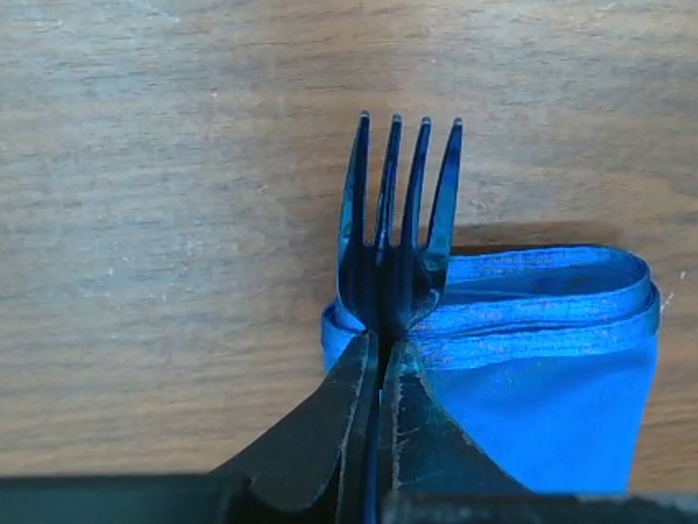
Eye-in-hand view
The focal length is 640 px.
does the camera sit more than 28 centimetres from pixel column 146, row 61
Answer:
no
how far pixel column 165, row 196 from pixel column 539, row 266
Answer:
Somewhere around 9.9 centimetres.
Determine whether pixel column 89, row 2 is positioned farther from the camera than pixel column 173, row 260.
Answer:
no
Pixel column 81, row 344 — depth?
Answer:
18.3 centimetres from the camera.
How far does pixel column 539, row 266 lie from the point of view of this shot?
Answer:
Roughly 16.8 centimetres from the viewpoint.
